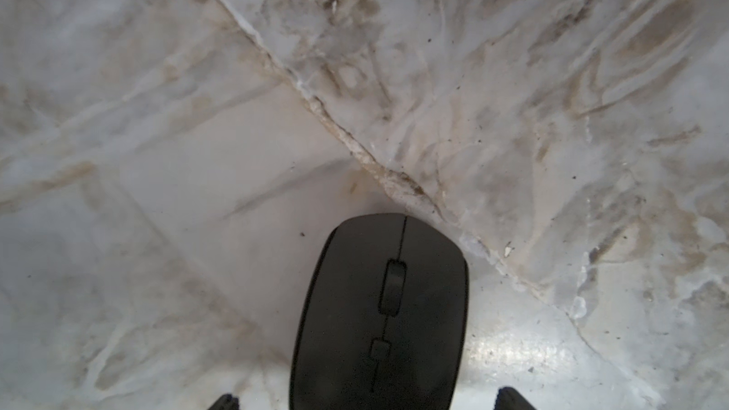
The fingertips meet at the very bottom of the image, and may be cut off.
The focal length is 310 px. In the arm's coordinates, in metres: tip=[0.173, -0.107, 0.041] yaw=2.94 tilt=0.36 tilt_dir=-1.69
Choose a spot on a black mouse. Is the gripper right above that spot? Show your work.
Black mouse: pixel (380, 334)
Spot straight below the gripper: (362, 400)
Error right in the picture ≈ 0.005 m
Error up in the picture ≈ 0.018 m
Picture right, in the arm's axes = (cos(yaw), sin(yaw)) = (cos(2.94), sin(2.94)) = (-0.980, 0.200)
Picture up, in the arm's axes = (-sin(yaw), cos(yaw)) = (-0.200, -0.980)
Move = error right × picture right + error up × picture up = 0.005 × (-0.980, 0.200) + 0.018 × (-0.200, -0.980) = (-0.009, -0.017) m
Target = tip + move = (0.173, -0.107) + (-0.009, -0.017) = (0.164, -0.124) m
Length of the move = √((-0.009)² + (-0.017)²) = 0.019 m
Lined up (within 0.02 m)? 0.019 < 0.02, so yes
